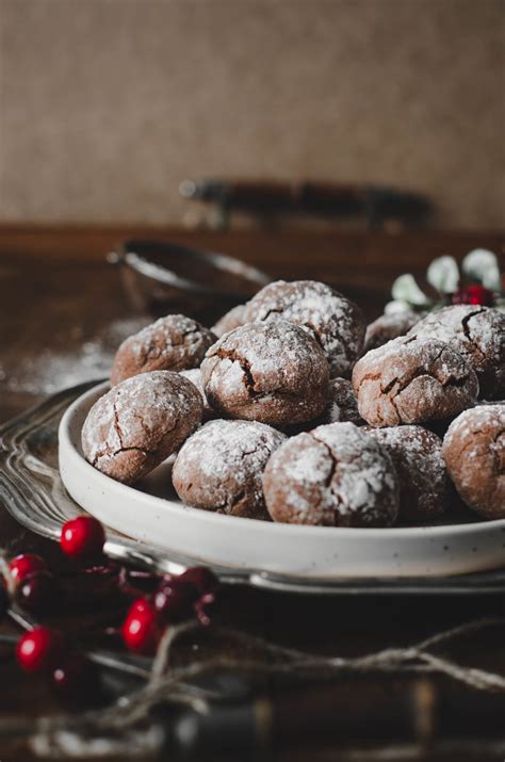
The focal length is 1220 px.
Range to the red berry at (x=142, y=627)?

33.7 cm.

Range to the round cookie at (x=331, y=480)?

37.0 cm.

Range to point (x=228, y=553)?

36.9 cm.

